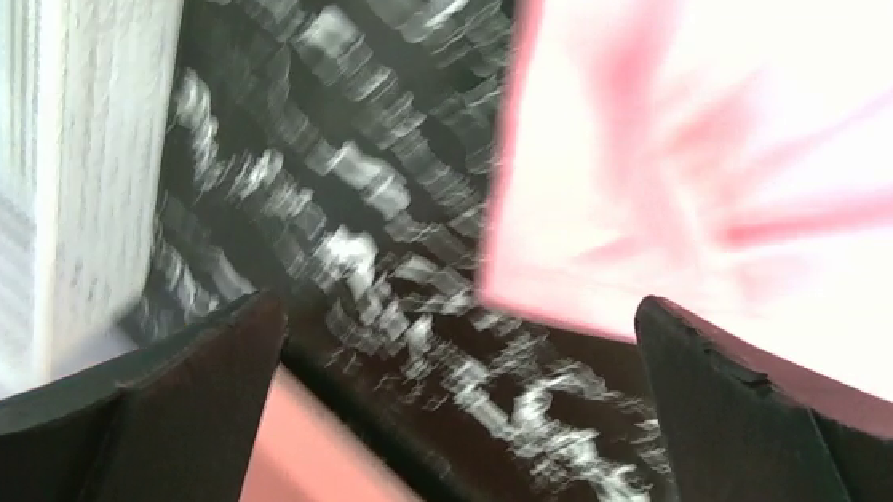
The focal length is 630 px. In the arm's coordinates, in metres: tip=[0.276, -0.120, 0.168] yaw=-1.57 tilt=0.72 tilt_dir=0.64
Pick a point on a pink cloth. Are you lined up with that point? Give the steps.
Pink cloth: at (740, 125)
Spot straight below the gripper: (623, 177)
Gap right in the picture ≈ 0.046 m
Gap up in the picture ≈ 0.028 m
Picture right, in the arm's axes = (cos(yaw), sin(yaw)) = (cos(-1.57), sin(-1.57)) = (0.001, -1.000)
Picture up, in the arm's axes = (-sin(yaw), cos(yaw)) = (1.000, 0.001)
Move = gap right * picture right + gap up * picture up = 0.046 * (0.001, -1.000) + 0.028 * (1.000, 0.001) = (0.028, -0.046) m
Target = tip + move = (0.276, -0.120) + (0.028, -0.046) = (0.304, -0.166) m
Distance to move = sqrt(0.028^2 + (-0.046)^2) = 0.054 m
Lined up (within 0.02 m)? 0.054 >= 0.02, so no
